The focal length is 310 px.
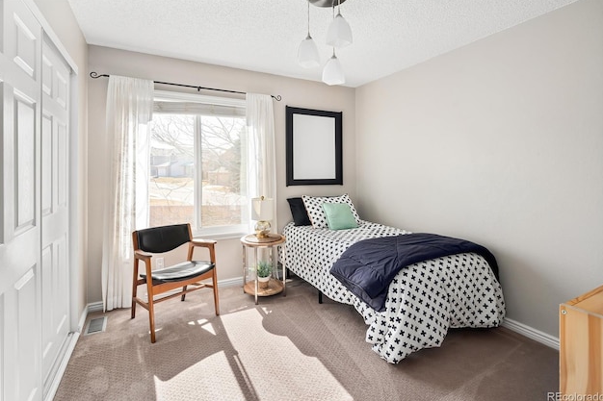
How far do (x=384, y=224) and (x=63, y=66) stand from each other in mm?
3547

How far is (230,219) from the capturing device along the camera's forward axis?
3.64 meters

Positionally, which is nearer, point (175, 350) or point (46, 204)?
point (46, 204)

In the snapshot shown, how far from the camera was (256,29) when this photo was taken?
102 inches

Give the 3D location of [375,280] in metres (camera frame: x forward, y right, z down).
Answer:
(2.16, 0.52, 0.56)

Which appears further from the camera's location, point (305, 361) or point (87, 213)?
point (87, 213)

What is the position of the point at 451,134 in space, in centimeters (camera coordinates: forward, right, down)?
(307, 150, -67)

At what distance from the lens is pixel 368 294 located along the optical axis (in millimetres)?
2171

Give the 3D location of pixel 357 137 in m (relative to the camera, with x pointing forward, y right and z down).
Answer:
(4.38, 0.81, -0.91)

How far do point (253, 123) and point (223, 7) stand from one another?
140 cm

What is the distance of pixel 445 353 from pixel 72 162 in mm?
3175

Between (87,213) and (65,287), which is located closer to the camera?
(65,287)

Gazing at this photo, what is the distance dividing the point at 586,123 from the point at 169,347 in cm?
340

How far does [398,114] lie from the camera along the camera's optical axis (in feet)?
12.1

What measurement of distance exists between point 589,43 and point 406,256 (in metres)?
1.93

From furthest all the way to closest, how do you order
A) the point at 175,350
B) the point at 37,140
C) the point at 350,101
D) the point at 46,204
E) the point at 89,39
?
the point at 350,101 > the point at 89,39 > the point at 175,350 > the point at 46,204 > the point at 37,140

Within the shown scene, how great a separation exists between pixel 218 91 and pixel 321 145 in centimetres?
147

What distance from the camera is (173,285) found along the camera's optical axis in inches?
98.2

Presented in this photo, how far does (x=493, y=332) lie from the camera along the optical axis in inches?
99.2

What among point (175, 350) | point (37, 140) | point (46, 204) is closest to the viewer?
point (37, 140)

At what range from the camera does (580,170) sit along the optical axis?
85.5 inches

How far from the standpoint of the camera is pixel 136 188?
2.98 meters

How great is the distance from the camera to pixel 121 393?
1.79 m
